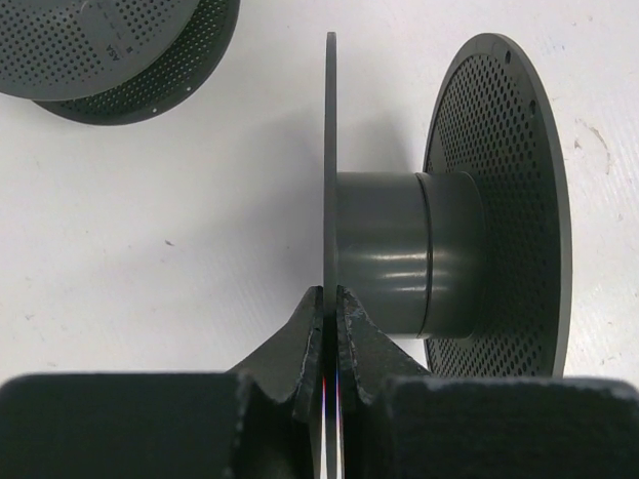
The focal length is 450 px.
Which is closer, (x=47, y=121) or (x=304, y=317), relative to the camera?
(x=304, y=317)

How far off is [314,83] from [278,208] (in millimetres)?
95

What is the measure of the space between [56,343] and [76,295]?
3.9cm

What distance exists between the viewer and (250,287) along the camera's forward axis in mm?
330

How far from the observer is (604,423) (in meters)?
0.030

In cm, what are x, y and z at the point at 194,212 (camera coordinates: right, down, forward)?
(-9.2, -2.0, 33.4)

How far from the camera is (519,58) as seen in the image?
0.150 metres

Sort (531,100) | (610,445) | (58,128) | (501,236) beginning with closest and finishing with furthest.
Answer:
(610,445)
(531,100)
(501,236)
(58,128)

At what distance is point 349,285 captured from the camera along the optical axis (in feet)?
0.575

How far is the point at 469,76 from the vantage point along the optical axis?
0.193 m

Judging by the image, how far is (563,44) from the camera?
1.011 feet

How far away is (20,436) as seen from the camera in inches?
1.22

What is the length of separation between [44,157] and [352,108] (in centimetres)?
23.5

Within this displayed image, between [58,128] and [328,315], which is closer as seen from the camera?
[328,315]

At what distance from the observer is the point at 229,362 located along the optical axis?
332 mm

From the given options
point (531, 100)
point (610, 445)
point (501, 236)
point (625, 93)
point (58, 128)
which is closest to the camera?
point (610, 445)

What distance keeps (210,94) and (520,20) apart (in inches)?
9.10

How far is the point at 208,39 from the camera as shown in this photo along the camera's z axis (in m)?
0.323

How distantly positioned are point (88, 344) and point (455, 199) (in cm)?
29.7

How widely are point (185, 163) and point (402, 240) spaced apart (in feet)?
0.703

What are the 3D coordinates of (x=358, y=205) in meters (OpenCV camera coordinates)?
(0.016, -0.014, 0.179)

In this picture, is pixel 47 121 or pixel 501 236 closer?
pixel 501 236

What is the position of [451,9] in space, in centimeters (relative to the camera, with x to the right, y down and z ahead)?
(9.6, -16.6, 31.5)
